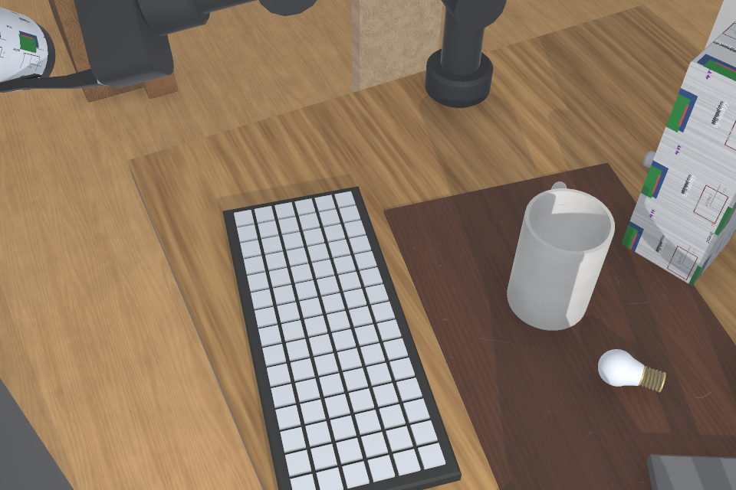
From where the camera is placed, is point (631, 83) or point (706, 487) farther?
point (631, 83)

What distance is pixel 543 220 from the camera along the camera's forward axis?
66.2 cm

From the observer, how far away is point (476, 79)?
0.837 m

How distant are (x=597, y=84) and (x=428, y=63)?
19.3cm

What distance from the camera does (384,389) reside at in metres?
0.617

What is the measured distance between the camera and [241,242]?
717 millimetres

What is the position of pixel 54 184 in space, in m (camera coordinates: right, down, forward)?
(-0.689, -0.134, 1.760)

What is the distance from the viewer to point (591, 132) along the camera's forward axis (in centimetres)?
83.6

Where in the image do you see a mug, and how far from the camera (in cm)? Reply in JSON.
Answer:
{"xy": [551, 272], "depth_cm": 61.7}

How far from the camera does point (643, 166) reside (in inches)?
31.64

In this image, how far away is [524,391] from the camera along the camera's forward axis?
0.634 meters

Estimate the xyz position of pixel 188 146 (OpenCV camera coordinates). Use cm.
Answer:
(-18.4, -10.1, 81.8)

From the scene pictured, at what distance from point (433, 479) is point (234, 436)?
2.813ft

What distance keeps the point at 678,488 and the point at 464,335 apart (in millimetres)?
197

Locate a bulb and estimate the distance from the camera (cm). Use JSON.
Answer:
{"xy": [628, 371], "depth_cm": 61.8}

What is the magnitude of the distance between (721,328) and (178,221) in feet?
1.609

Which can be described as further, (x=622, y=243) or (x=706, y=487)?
(x=622, y=243)

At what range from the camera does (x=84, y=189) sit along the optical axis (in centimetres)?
175.0

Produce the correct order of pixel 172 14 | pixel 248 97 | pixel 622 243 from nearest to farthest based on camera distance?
pixel 172 14
pixel 622 243
pixel 248 97
